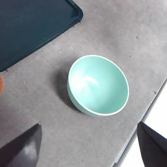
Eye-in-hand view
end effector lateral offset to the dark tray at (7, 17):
0.17m to the left
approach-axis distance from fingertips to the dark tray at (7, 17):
0.32m
